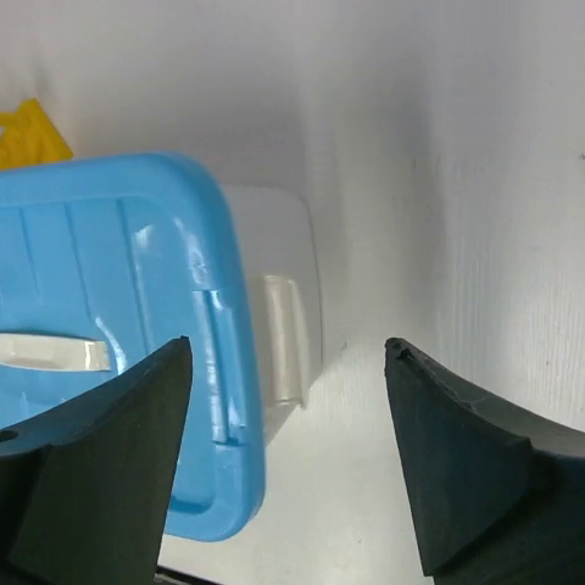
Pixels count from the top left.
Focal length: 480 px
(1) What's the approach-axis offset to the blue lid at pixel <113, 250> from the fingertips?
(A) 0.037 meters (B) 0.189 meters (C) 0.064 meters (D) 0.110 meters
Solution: D
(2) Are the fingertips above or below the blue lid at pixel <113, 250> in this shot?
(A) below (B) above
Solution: A
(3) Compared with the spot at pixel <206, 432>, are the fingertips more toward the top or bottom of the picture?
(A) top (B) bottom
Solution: A
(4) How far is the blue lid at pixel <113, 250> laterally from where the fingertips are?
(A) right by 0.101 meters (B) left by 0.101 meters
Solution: B
